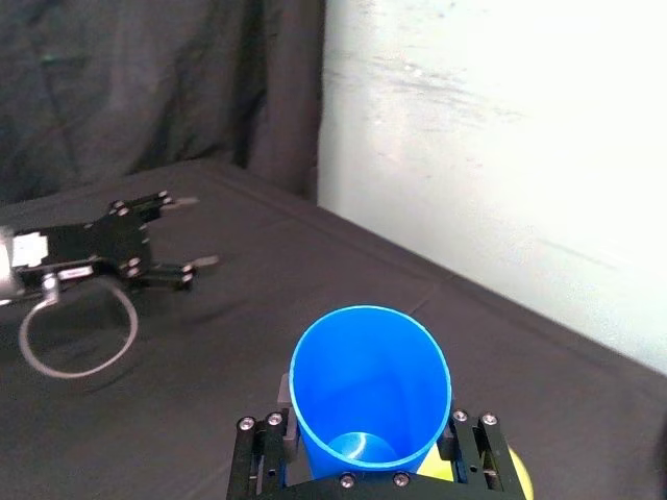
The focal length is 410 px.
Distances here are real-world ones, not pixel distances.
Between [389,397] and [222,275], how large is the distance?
1.240ft

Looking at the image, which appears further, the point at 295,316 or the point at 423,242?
the point at 423,242

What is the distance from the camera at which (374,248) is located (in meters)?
0.58

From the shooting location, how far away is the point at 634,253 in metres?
0.61

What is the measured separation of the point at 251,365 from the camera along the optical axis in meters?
0.40

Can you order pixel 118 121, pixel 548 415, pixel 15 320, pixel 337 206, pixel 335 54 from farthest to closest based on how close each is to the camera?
pixel 337 206, pixel 335 54, pixel 118 121, pixel 15 320, pixel 548 415

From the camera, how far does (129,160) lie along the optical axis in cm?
75.2

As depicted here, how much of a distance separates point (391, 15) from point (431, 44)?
103mm

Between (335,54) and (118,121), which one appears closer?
(118,121)

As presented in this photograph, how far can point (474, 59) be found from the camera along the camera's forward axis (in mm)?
676

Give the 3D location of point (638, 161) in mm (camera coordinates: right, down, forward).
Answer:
(421, -132, 568)

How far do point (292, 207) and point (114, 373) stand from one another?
37.7cm

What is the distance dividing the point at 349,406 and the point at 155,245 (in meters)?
0.47

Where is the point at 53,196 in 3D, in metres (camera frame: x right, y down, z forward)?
(-0.481, -0.102, 0.690)

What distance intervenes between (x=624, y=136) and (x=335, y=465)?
2.089ft

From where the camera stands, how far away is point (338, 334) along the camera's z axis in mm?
175

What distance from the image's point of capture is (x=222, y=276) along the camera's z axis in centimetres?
51.9

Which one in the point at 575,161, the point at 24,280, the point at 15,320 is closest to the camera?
the point at 24,280

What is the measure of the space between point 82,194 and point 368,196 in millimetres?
580

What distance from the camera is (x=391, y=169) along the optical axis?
35.11 inches

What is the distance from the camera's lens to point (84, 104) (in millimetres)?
678

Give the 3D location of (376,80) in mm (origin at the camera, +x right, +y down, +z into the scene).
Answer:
(80, -357, 830)

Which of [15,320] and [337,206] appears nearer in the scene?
[15,320]
